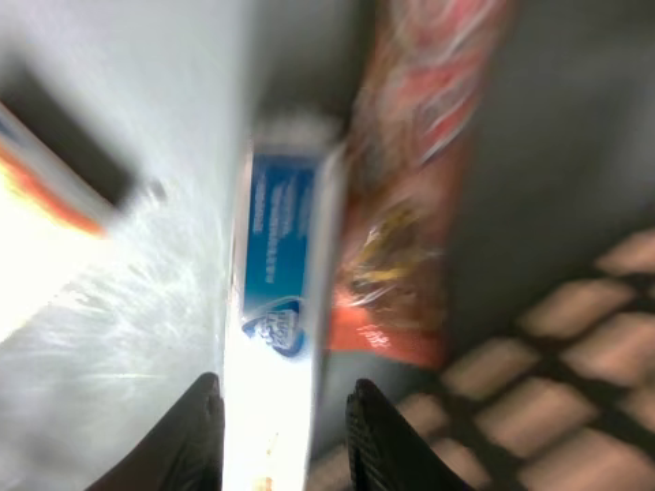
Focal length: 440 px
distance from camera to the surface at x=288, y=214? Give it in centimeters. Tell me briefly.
The camera is 10.3cm from the surface at x=288, y=214.
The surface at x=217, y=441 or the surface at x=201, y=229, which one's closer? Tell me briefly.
The surface at x=217, y=441, I think.
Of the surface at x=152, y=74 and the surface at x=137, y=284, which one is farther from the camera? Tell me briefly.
I'd go with the surface at x=137, y=284.
